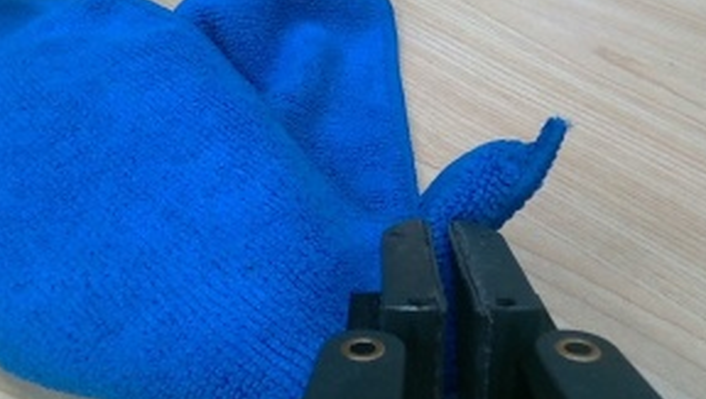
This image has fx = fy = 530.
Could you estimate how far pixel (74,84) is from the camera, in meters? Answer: 0.189 meters from the camera.
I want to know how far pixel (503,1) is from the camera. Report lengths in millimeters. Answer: I'd say 243 millimeters.
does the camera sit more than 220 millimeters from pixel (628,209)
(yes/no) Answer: No
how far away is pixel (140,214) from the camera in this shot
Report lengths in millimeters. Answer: Maybe 153 millimeters.
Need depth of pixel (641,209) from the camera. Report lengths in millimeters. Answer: That's 170 millimeters.
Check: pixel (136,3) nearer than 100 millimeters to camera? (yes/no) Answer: No
